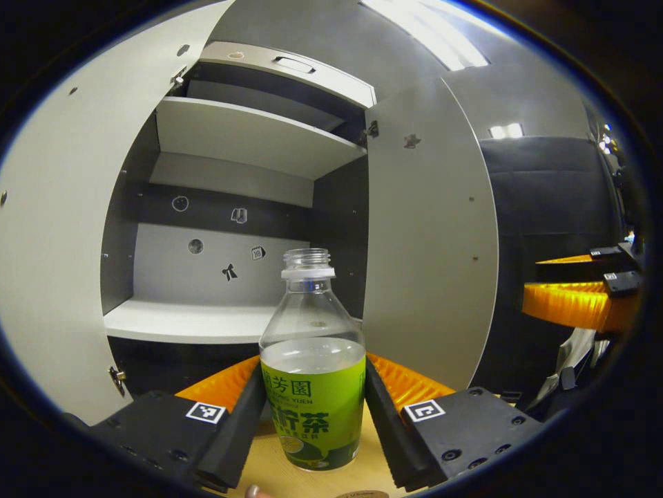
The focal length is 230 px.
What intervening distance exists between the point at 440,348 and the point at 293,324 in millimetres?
298

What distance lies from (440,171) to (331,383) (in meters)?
0.375

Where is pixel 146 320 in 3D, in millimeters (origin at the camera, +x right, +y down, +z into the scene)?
(-297, 133, 246)

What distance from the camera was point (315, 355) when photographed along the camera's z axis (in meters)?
0.097

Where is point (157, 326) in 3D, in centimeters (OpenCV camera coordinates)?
(-26.2, 13.4, 23.9)

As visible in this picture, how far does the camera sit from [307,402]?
0.088m

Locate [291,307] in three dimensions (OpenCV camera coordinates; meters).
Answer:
(-0.021, 0.035, 0.111)

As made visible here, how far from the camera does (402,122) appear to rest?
39.5 centimetres

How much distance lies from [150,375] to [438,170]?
771mm

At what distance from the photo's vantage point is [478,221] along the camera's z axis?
269 millimetres

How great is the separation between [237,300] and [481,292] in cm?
55.4

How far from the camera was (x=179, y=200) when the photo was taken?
0.460m

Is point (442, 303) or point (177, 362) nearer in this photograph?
point (442, 303)

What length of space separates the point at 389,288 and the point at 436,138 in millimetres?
332

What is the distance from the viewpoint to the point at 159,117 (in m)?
0.275

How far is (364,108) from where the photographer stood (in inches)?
19.89

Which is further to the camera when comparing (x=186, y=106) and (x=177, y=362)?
(x=177, y=362)

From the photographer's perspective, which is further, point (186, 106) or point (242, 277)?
point (242, 277)

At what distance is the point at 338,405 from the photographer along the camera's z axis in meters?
0.090

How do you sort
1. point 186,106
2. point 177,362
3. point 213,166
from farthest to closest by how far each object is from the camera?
point 213,166 → point 177,362 → point 186,106

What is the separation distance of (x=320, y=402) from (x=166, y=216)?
0.574 meters

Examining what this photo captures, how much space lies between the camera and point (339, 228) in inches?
22.27

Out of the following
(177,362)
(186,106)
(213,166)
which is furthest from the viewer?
(213,166)
